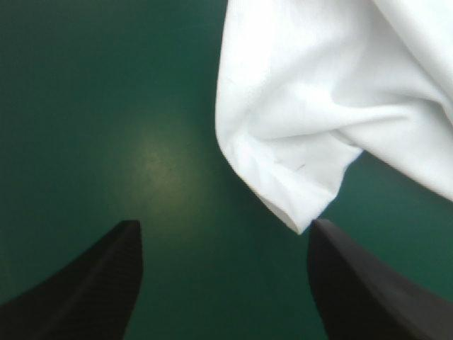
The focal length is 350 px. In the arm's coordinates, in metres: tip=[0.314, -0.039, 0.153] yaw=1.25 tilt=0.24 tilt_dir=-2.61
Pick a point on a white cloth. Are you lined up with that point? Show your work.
White cloth: at (326, 81)
Going straight down, the gripper lands at: (249, 186)
Offset right in the image ~ 0.037 m
Offset up in the image ~ 0.052 m
Image right, in the arm's axes = (cos(yaw), sin(yaw)) = (cos(1.25), sin(1.25)) = (0.315, 0.949)
Image up, in the arm's axes = (-sin(yaw), cos(yaw)) = (-0.949, 0.315)
Move = offset right * image right + offset up * image up = 0.037 * (0.315, 0.949) + 0.052 * (-0.949, 0.315) = (-0.038, 0.051) m
Goal = tip + move = (0.314, -0.039) + (-0.038, 0.051) = (0.276, 0.012) m
Length of the move = sqrt((-0.038)**2 + 0.051**2) = 0.064 m
Lined up (within 0.02 m)? 0.064 >= 0.02, so no
